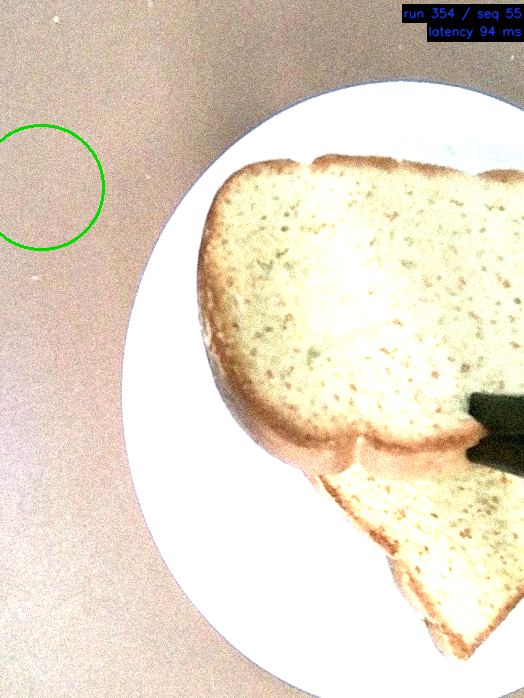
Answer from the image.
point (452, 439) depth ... 14.8 cm
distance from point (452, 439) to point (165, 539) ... 9.2 cm
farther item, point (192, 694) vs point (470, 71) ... point (470, 71)
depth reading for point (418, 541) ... 20.0 cm
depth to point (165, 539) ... 17.8 cm
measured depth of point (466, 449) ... 15.1 cm
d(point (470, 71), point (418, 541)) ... 20.1 cm
